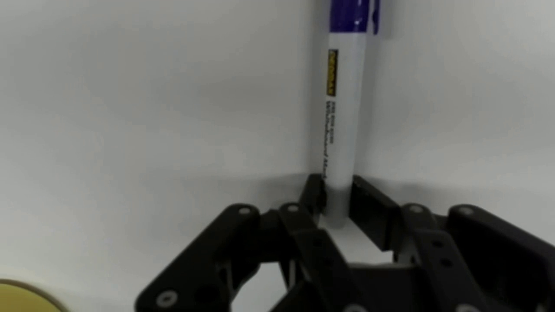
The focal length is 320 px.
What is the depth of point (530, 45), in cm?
14.2
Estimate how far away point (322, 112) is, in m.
0.155
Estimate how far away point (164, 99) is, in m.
0.153
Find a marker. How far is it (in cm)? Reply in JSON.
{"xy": [349, 13], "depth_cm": 12.2}
